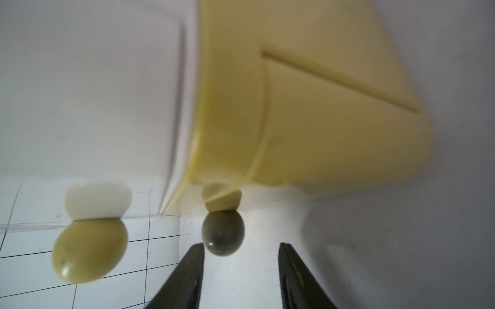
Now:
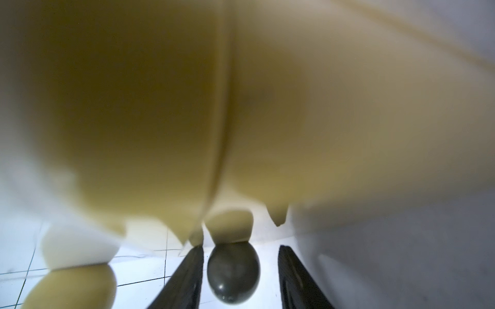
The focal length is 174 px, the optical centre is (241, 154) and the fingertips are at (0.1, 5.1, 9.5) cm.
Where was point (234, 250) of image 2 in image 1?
[224, 217]
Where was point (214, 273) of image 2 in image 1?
[206, 233]
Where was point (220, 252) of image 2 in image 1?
[212, 218]
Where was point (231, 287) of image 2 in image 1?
[220, 243]
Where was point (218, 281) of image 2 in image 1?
[210, 239]
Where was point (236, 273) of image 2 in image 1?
[225, 233]
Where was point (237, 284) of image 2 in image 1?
[225, 241]
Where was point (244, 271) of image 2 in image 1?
[231, 231]
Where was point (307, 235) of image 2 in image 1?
[292, 206]
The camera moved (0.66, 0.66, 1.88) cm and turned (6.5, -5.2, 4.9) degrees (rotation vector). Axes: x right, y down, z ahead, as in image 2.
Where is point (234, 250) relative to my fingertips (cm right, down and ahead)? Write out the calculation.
Same point in image 1: (224, 217)
Lens distortion: small, but non-square pixels can throw off triangulation
Estimated depth: about 8.9 cm
Right of the camera: about -0.3 cm
Down from the camera: about 4.6 cm
Offset = (right, down, depth) - fingertips = (-0.3, 4.6, 8.9) - (0.1, 5.1, 9.5) = (-0.4, -0.5, -0.6) cm
Between the fingers? yes
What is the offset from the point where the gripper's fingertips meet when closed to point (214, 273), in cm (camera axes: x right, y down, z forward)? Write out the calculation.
Same point in image 1: (206, 233)
Lens distortion: small
Without the rotation = (206, 233) rotated by (-6.5, 5.2, -4.9) degrees = (229, 259)
Disparity in x = 229 - 214 = 15 px
Pixels from centre = 229 - 241 = -12 px
Depth = (focal length * move right - pixels from centre * move ahead) / disparity = (174 * 0.66 - (-12) * 1.88) / 15 = (114.84 - (-22.56)) / 15 = 137.4 / 15 = 9.2 cm
Right of the camera: about -1.4 cm
Down from the camera: about 5.9 cm
Offset = (right, down, depth) - fingertips = (-1.4, 5.9, 9.2) - (0.1, 5.1, 9.5) = (-1.5, 0.8, -0.3) cm
Between the fingers? yes
